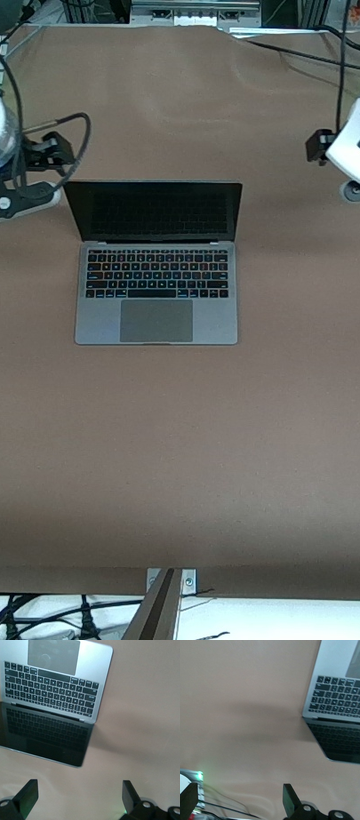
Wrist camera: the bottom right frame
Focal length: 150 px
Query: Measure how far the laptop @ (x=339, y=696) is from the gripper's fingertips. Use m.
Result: It's 0.386 metres.
